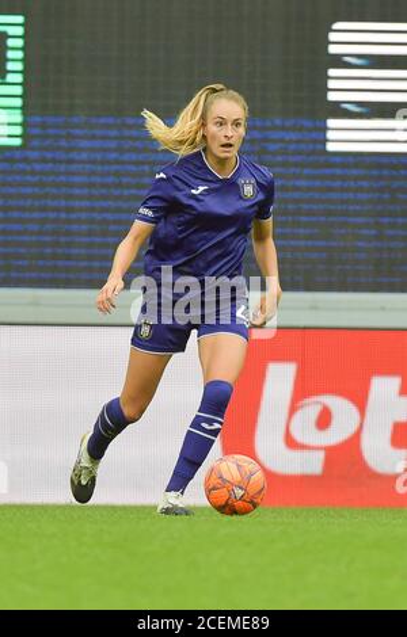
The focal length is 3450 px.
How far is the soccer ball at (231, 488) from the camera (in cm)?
1564.8
